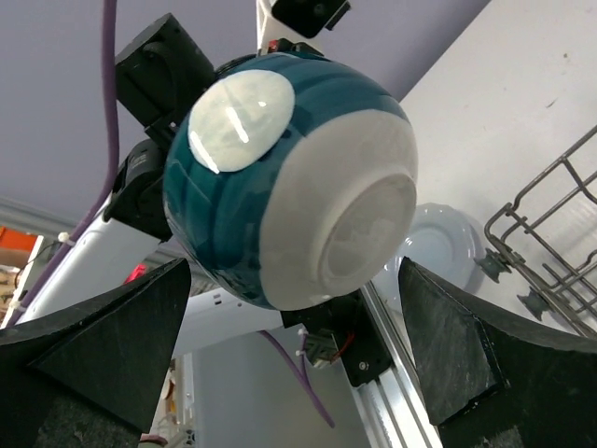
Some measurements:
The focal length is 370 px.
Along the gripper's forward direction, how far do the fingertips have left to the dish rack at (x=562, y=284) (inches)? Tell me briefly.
The dish rack: 3.8 in.
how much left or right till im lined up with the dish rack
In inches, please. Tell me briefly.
For the dish rack: 9.8 in right.
